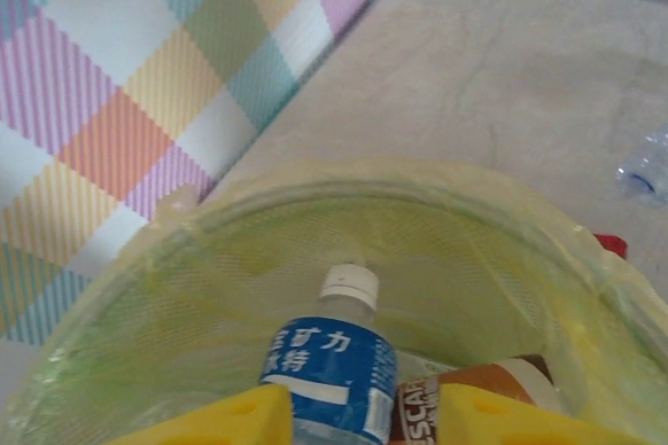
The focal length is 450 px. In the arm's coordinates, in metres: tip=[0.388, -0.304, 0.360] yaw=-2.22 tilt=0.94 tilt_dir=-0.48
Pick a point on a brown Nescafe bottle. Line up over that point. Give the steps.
Brown Nescafe bottle: pixel (419, 429)
Spot straight below the gripper: (427, 438)
Offset right in the image ≈ -0.004 m
Offset up in the image ≈ 0.004 m
Image right, in the arm's axes = (cos(yaw), sin(yaw)) = (cos(-2.22), sin(-2.22)) = (-0.605, -0.797)
Image up, in the arm's axes = (-sin(yaw), cos(yaw)) = (0.797, -0.605)
Move = offset right × image right + offset up × image up = -0.004 × (-0.605, -0.797) + 0.004 × (0.797, -0.605) = (0.006, 0.001) m
Target = tip + move = (0.388, -0.304) + (0.006, 0.001) = (0.394, -0.303) m
Distance to move = √(0.006² + 0.001²) = 0.006 m
Already lined up (within 0.02 m)? 0.006 < 0.02, so yes
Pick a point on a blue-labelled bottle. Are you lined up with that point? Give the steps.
Blue-labelled bottle: pixel (333, 379)
Spot straight below the gripper: (427, 438)
Offset right in the image ≈ -0.034 m
Offset up in the image ≈ 0.022 m
Image right, in the arm's axes = (cos(yaw), sin(yaw)) = (cos(-2.22), sin(-2.22)) = (-0.605, -0.797)
Image up, in the arm's axes = (-sin(yaw), cos(yaw)) = (0.797, -0.605)
Move = offset right × image right + offset up × image up = -0.034 × (-0.605, -0.797) + 0.022 × (0.797, -0.605) = (0.038, 0.014) m
Target = tip + move = (0.388, -0.304) + (0.038, 0.014) = (0.426, -0.290) m
Distance to move = √(0.038² + 0.014²) = 0.040 m
Lined up (within 0.02 m)? 0.040 ≥ 0.02, so no
